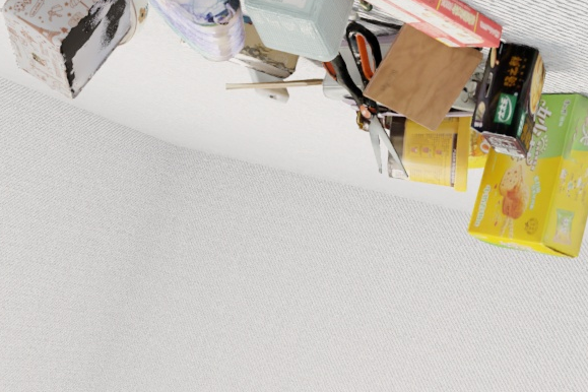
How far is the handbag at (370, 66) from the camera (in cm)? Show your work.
Opposite edges: (319, 63), (480, 64)
True size across the view ≈ 21.2 cm
Size in the image = √((480 - 319)² + (64 - 63)²) = 161 px
Focal length ≈ 930 px
Distance from the camera = focal length × true size / size in the image = 930 × 21.2 / 161 = 122.5 cm
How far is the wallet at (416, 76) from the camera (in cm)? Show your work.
Opposite edges: (474, 48), (426, 128)
True size across the view ≈ 11.0 cm
Size in the image = √((474 - 426)² + (128 - 48)²) = 93 px
Distance from the camera = focal length × true size / size in the image = 930 × 11.0 / 93 = 110.0 cm
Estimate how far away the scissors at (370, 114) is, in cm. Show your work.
Opposite edges: (352, 21), (404, 179)
True size across the view ≈ 20.7 cm
Size in the image = √((404 - 352)² + (179 - 21)²) = 166 px
Distance from the camera = focal length × true size / size in the image = 930 × 20.7 / 166 = 116.0 cm
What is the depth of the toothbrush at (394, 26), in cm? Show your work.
Opposite edges: (356, 12), (482, 50)
True size across the view ≈ 15.7 cm
Size in the image = √((482 - 356)² + (50 - 12)²) = 132 px
Distance from the camera = focal length × true size / size in the image = 930 × 15.7 / 132 = 110.6 cm
